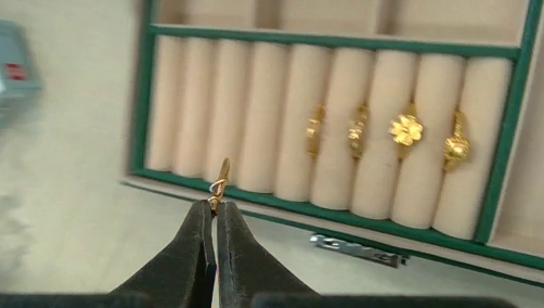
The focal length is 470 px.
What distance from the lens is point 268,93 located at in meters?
0.20

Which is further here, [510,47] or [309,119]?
[309,119]

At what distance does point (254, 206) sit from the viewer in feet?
0.64

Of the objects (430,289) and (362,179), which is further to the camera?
(430,289)

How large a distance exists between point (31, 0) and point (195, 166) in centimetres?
20.0

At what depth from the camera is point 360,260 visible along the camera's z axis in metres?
0.24

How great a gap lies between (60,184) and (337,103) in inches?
8.67

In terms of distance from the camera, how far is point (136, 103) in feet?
0.70

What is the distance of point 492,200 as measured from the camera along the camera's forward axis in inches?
6.56

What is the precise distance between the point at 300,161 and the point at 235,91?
41 millimetres

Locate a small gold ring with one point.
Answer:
[220,176]

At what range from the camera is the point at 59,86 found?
1.010ft

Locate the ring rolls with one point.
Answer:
[261, 118]

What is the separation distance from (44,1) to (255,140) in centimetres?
20.8

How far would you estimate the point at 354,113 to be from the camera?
182mm

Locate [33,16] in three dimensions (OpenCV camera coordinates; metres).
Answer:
(-0.166, -0.096, 0.312)

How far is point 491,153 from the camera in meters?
0.17

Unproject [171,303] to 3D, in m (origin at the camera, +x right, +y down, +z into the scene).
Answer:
(-0.016, 0.023, 0.071)

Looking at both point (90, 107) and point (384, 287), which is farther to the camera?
point (90, 107)
